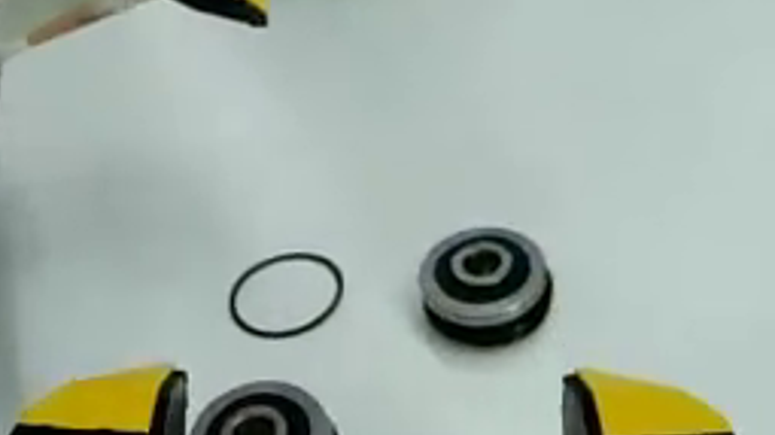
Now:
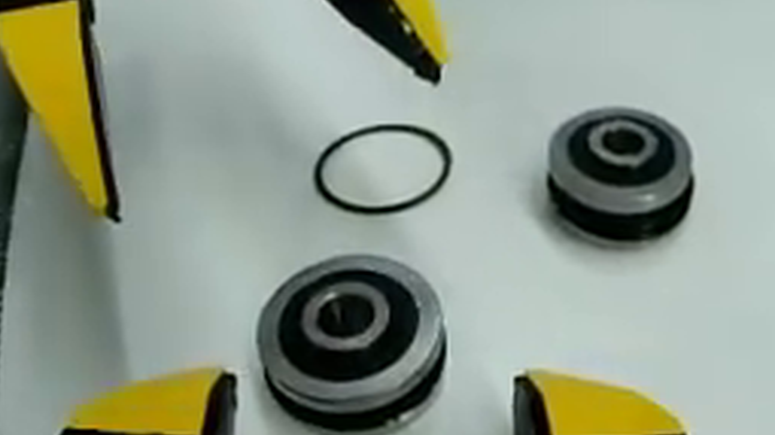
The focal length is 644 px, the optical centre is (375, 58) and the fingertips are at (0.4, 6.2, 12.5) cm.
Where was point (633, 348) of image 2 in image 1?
out of view
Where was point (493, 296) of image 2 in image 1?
[382, 401]
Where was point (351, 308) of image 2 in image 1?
[256, 428]
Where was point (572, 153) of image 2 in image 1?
[438, 278]
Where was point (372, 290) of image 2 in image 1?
[274, 411]
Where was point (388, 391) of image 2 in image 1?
out of view
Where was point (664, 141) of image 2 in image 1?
[520, 257]
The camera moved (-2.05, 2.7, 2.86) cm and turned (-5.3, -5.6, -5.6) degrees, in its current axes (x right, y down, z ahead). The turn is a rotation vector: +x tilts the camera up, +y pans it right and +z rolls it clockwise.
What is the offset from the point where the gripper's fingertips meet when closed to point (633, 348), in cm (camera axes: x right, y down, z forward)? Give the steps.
In image 1: out of view, so can't triangulate
Depth by eye ~ 13.4 cm
Right of the camera ~ 6.2 cm
Down from the camera ~ 6.9 cm
Offset = (right, down, depth) - fingertips = (6.2, 6.9, 13.4) - (0.4, 6.2, 12.5) = (5.8, 0.7, 0.9) cm
Between the fingers? no
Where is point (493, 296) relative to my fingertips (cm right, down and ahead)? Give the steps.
In image 1: (382, 401)
Lens distortion: too large to triangulate
Depth by eye ~ 15.5 cm
Right of the camera ~ 3.0 cm
Down from the camera ~ 6.1 cm
Offset = (right, down, depth) - fingertips = (3.0, 6.1, 15.5) - (0.4, 6.2, 12.5) = (2.6, -0.1, 3.0) cm
Between the fingers? no
